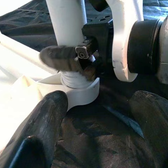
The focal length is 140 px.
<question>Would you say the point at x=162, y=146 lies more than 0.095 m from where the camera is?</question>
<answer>nope</answer>
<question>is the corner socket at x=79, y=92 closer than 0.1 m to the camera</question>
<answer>nope</answer>
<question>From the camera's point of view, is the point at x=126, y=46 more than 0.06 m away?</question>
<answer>yep</answer>
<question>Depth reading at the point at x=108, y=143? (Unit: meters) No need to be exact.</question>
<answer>Depth: 0.16 m.</answer>
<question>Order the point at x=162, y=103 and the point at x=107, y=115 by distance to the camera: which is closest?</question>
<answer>The point at x=162, y=103.</answer>
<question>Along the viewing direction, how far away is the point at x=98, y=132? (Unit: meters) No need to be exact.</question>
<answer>Close to 0.17 m.</answer>
